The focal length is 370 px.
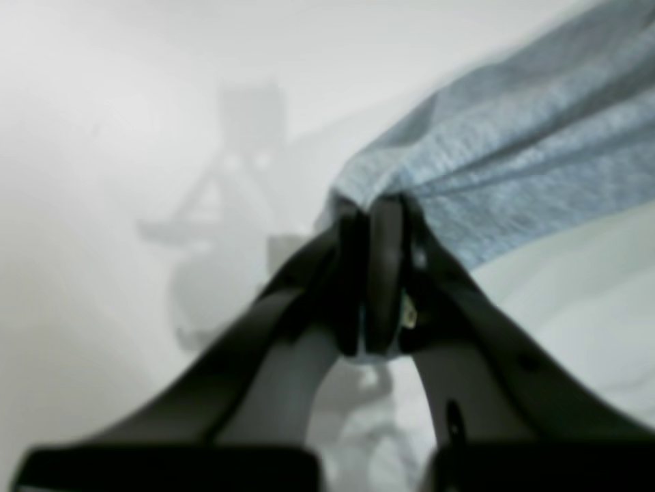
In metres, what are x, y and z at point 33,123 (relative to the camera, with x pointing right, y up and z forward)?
(-0.206, 0.087, 0.288)

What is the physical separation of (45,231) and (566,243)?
38.0 cm

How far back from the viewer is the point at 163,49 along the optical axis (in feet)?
0.888

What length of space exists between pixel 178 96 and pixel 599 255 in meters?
0.322

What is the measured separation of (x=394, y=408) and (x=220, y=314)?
0.152 meters

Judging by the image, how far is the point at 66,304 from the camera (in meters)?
0.299

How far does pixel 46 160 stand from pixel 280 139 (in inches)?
6.63

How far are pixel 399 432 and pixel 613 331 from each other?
0.181 metres

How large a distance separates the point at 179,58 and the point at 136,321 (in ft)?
0.630

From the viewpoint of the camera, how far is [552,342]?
25.8 cm

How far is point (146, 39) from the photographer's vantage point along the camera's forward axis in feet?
0.890

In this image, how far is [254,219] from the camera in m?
0.279

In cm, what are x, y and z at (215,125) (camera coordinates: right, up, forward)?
(-7.7, 8.4, 27.3)

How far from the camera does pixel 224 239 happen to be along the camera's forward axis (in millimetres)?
283

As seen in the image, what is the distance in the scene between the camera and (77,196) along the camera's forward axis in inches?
11.39

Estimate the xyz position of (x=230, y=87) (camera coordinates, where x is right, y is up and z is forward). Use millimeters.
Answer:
(-65, 110, 268)

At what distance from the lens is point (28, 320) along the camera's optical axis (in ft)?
0.992

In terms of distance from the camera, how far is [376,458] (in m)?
0.290
